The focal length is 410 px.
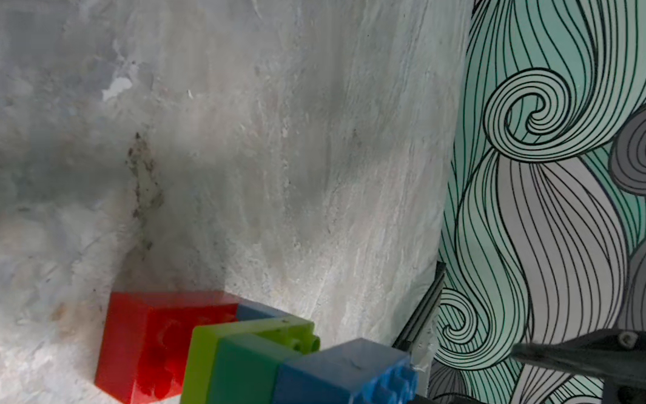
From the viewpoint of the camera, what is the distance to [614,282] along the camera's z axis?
61.7 cm

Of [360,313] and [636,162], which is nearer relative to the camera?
[360,313]

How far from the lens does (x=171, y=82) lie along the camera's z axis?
0.459ft

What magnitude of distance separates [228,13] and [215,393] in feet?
0.43

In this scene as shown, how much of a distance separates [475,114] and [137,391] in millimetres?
602

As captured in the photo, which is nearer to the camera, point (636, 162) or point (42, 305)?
point (42, 305)

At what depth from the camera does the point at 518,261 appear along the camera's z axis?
658 millimetres

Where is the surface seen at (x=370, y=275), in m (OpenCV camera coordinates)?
(0.039, 0.062, 0.365)

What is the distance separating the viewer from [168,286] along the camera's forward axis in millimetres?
148

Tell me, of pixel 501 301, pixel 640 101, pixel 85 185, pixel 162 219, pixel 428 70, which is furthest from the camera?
pixel 501 301

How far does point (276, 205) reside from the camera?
0.21 meters

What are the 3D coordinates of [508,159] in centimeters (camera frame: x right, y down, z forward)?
(25.0, -5.0, 63.1)

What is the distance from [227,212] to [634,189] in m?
0.59

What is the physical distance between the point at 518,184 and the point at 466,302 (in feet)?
0.63

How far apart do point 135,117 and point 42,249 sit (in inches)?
1.90

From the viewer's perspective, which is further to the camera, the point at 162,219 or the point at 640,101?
the point at 640,101

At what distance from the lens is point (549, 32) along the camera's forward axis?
581 mm

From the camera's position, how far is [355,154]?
0.962 ft

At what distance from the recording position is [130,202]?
12.8cm

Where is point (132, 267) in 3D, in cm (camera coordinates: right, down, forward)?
(-6.7, 2.1, 13.2)

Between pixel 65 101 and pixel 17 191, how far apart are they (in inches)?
1.05

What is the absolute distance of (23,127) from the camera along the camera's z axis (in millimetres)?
96

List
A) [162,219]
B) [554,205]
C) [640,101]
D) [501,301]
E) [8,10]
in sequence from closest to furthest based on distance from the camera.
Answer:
[8,10] → [162,219] → [640,101] → [554,205] → [501,301]
